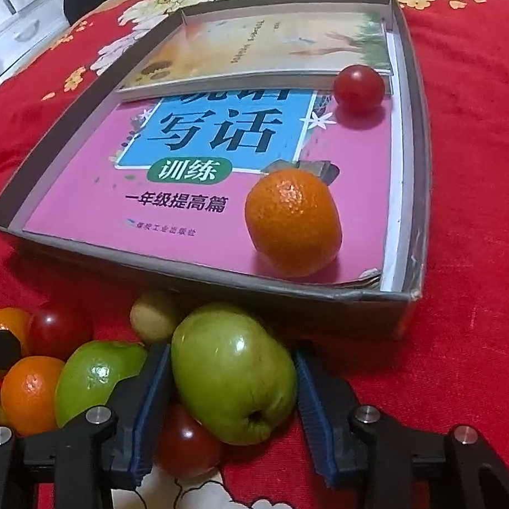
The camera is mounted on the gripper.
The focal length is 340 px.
A gripper closing on the orange near column 292, row 216 needs an opening of about 3 centimetres.
Looking through the camera, the red tomato near column 60, row 327 is about 14 centimetres away.
The direct distance between the orange near column 292, row 216 and the red tomato near column 60, row 327 works out to 11 centimetres.
The picture puts the orange near column 292, row 216 at a depth of 10 centimetres.
